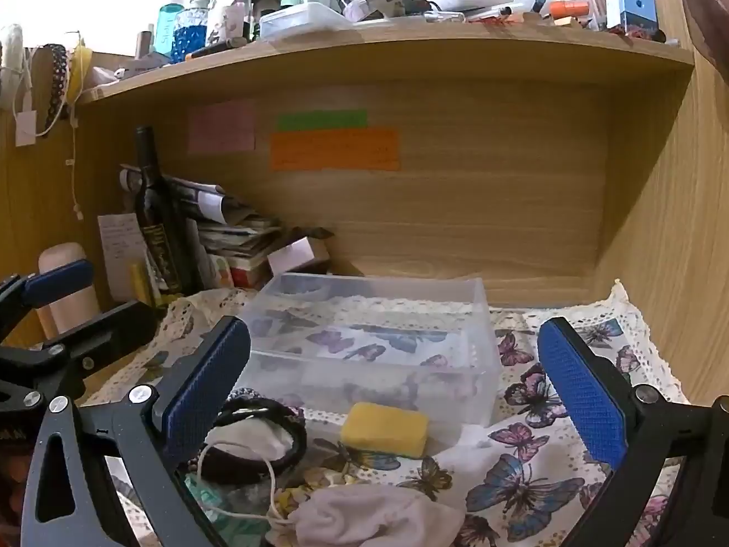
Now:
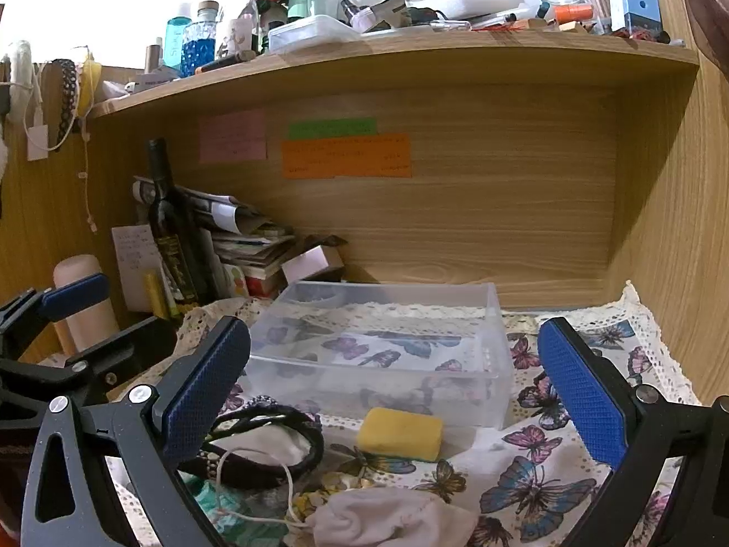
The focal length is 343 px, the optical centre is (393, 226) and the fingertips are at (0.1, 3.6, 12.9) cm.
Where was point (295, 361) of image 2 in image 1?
[279, 354]
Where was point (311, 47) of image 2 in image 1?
[302, 35]
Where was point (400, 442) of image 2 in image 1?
[384, 438]
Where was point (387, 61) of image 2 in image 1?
[378, 51]
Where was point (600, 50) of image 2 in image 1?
[595, 46]
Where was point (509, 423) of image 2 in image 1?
[496, 420]
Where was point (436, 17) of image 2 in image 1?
[429, 8]
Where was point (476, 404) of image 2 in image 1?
[462, 400]
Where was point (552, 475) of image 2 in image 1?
[540, 473]
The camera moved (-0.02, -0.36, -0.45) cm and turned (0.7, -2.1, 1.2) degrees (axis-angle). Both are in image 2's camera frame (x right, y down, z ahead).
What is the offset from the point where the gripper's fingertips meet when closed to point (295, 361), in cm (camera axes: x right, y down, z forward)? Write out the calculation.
Same point in image 1: (279, 354)
Lens distortion: too large to triangulate
Estimated depth ~ 27.8 cm
Right of the camera ~ -8.7 cm
Down from the camera ~ 11.9 cm
From the fingertips = (right, down, depth) - fingertips = (-8.7, 11.9, 27.8) - (0.1, 3.6, 12.9) = (-8.8, 8.3, 14.9) cm
Is that point where the fingertips would close? no
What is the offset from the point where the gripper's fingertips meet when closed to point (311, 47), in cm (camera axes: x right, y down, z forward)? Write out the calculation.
Same point in image 1: (302, 35)
Lens distortion: too large to triangulate
Estimated depth ~ 26.4 cm
Right of the camera ~ -7.2 cm
Down from the camera ~ -15.6 cm
From the fingertips = (right, down, depth) - fingertips = (-7.2, -15.6, 26.4) - (0.1, 3.6, 12.9) = (-7.3, -19.2, 13.5) cm
Is that point where the fingertips would close? no
